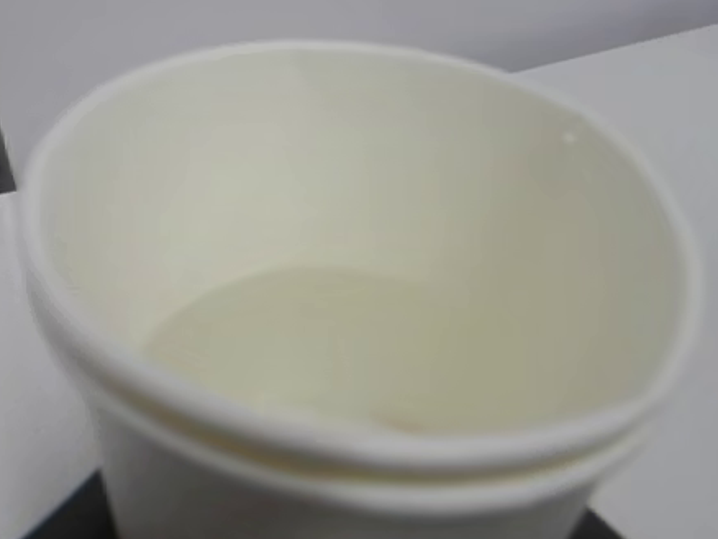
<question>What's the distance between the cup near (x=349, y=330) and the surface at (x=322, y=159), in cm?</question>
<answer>3.2 cm</answer>
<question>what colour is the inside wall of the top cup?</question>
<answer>It's a pale cream or off-white.</answer>
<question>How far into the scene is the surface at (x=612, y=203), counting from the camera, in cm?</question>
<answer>10.2 cm</answer>
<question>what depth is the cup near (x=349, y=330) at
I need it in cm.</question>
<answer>14.3 cm</answer>
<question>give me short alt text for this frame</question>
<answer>Close-up looking down into what looks like a stack of pale paper cups, with dark gripper tips at the bottom edge.</answer>
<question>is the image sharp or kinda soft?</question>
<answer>It's soft and a bit blurry, with little fine detail.</answer>
